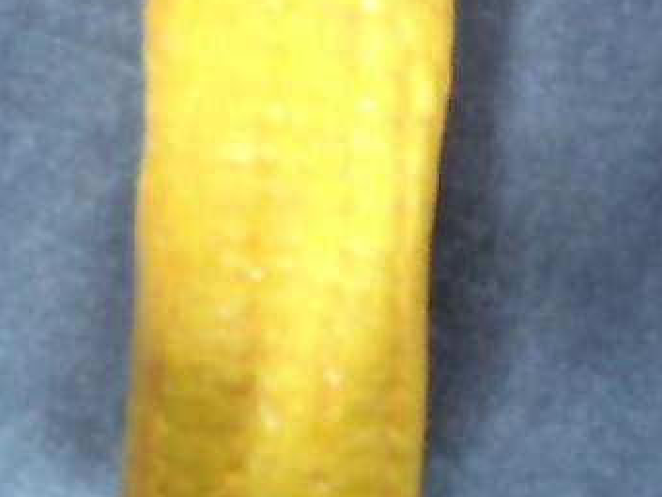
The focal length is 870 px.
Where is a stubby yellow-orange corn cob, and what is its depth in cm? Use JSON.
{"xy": [297, 10], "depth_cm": 9.4}
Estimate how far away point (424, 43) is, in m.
0.099
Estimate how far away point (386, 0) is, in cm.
9.6
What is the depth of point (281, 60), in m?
0.094
